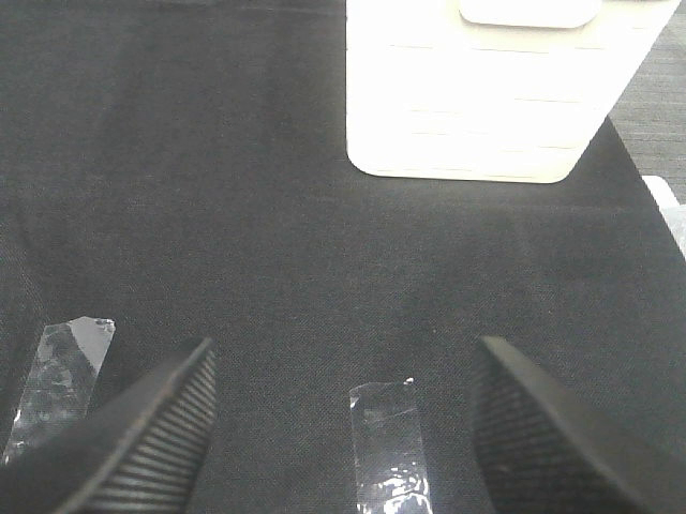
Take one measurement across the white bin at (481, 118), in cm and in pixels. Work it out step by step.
True span ≈ 20.6 cm
Edges: (346, 91), (623, 91)
Span in the image = 623 - 346 = 277 px
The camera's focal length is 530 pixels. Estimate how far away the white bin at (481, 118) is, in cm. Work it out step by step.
Distance from the camera = focal length · true span / span in the image = 530 · 20.6 / 277 = 39.4 cm
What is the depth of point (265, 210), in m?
0.46
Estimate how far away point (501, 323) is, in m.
0.40
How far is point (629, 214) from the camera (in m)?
0.47
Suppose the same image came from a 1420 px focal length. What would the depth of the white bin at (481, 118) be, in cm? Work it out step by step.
Distance from the camera = focal length · true span / span in the image = 1420 · 20.6 / 277 = 105.6 cm
